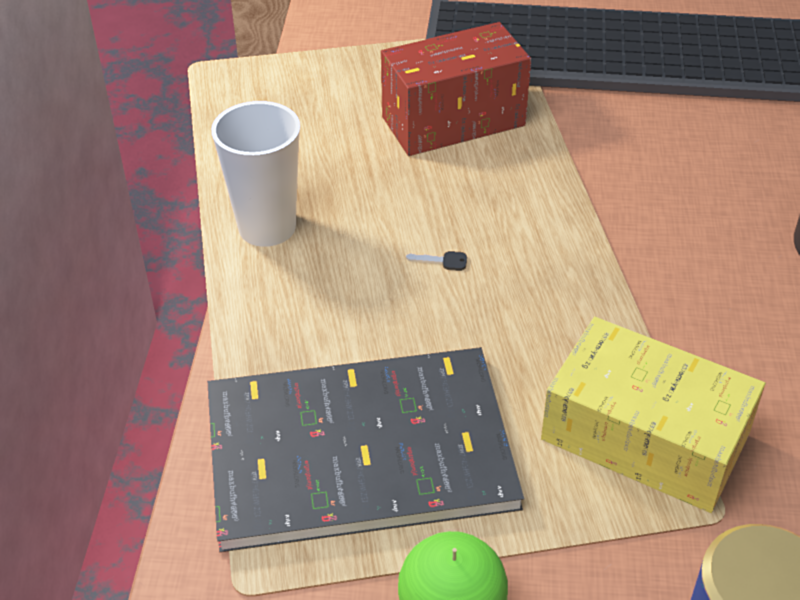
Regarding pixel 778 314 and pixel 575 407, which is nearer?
pixel 575 407

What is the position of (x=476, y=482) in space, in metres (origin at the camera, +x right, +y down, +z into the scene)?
(0.053, 0.125, 0.822)

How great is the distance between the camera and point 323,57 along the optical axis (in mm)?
1211

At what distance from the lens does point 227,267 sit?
3.262 ft

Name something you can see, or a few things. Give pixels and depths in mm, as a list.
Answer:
- cup (260, 173): 945 mm

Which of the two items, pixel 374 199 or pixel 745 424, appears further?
pixel 374 199

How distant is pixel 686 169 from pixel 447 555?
0.507 meters

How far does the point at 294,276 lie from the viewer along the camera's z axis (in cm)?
98.6

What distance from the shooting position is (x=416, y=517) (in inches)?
31.89

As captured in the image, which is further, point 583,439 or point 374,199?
point 374,199

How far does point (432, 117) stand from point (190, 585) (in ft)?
1.592

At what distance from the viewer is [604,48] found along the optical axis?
1.194m

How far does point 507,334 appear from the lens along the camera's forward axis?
93.9cm

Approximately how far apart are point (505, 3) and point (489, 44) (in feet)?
0.608

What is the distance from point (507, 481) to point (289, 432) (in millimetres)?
159

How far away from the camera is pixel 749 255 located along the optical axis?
1004mm

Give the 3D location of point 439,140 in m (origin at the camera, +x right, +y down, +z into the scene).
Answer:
(0.036, -0.146, 1.097)

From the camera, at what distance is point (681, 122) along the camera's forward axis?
3.723 feet
